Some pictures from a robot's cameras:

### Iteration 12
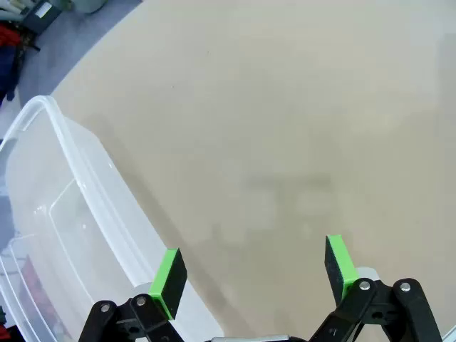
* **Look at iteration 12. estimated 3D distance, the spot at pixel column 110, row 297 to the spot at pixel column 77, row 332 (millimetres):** 98

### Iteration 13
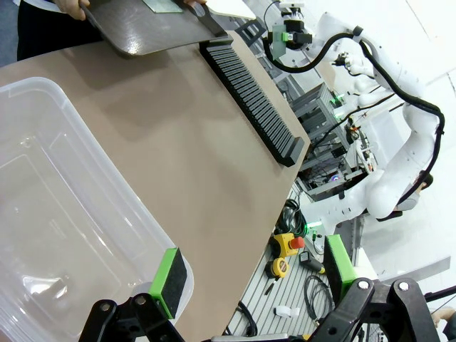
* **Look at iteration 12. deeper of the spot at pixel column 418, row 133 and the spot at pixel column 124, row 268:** spot at pixel column 418, row 133
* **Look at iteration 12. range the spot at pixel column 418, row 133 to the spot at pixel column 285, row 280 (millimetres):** 199
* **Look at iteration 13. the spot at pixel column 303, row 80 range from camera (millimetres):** 2636
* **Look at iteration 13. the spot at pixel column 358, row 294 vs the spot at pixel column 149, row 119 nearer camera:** spot at pixel column 358, row 294
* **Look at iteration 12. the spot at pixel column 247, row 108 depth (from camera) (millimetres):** 250
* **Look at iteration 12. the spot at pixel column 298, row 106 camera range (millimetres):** 240
